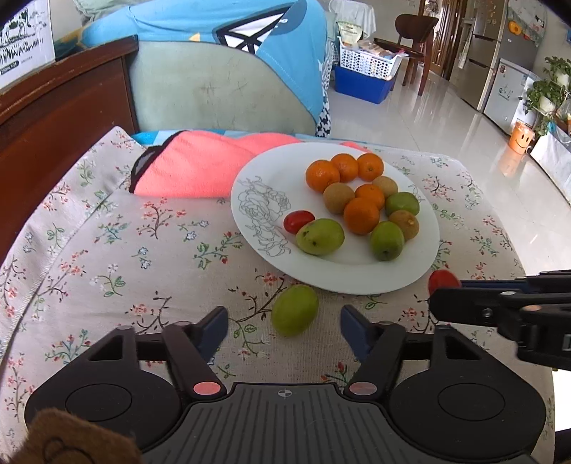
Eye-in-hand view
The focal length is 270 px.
(1) how much behind the smooth oval green fruit located at column 294, row 309 is the fuzzy pink towel located at column 186, row 171
Solution: 93 mm.
(2) Give the depth of point column 124, row 153 relative to the camera.
Solution: Maybe 311 mm.
(3) the camera and point column 280, row 114 more than 700 mm apart? Write 1 for yes and 0 for no.
Solution: 0
(4) Work out how far the plate located at column 357, row 278 is from the camera's viewpoint.
Solution: I'd say 191 mm.
(5) Which object, the floral tablecloth located at column 106, row 257 or point column 335, row 65, has more distance to the camera?
Solution: That would be point column 335, row 65.
(6) From this vantage point, how far off is point column 188, row 53?
Solution: I'd say 300 mm.
